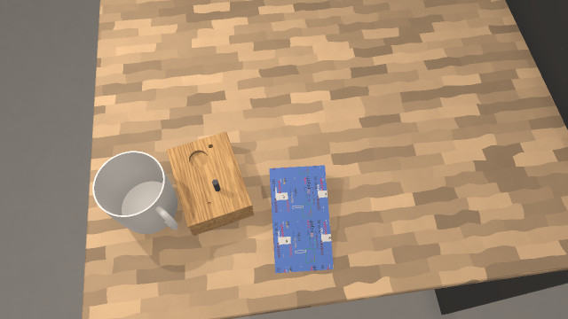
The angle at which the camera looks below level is 65 degrees.
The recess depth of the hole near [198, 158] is 0.3in.
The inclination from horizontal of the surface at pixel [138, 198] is 0 degrees.
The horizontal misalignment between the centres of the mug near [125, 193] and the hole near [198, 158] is 4.1in.
